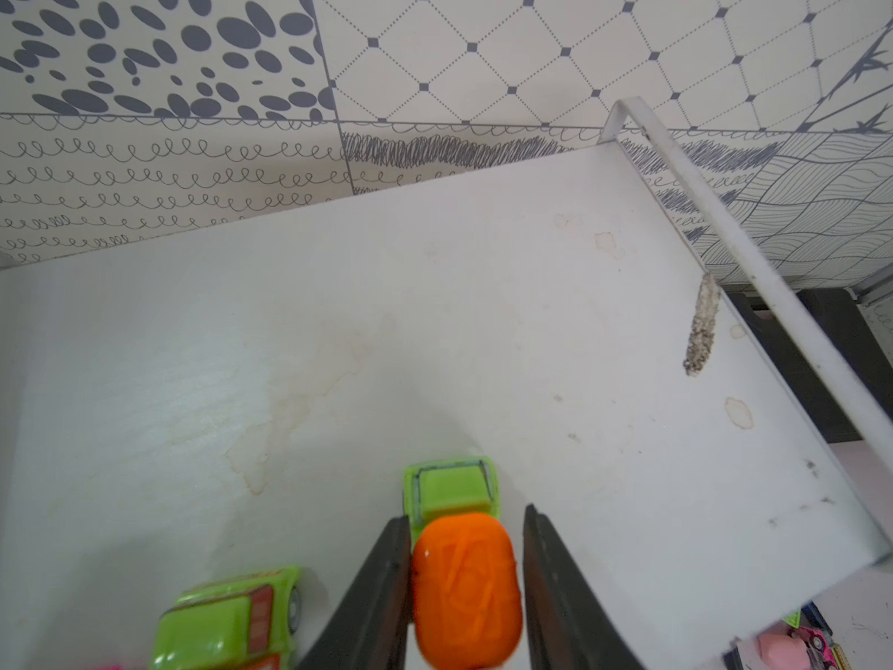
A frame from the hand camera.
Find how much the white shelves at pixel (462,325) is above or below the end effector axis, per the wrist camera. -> 0.8 inches up
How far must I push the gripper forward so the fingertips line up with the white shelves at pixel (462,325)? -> 2.9 inches
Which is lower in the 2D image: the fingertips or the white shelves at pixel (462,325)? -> the fingertips
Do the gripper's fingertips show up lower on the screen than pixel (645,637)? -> no
